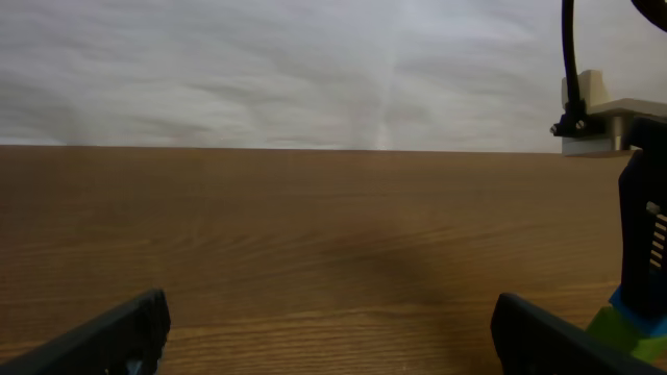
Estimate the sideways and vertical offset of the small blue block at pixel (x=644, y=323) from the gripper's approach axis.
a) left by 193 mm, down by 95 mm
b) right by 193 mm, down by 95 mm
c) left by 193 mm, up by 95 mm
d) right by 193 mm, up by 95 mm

b

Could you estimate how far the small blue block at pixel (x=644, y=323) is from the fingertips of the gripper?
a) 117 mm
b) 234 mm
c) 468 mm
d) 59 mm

b

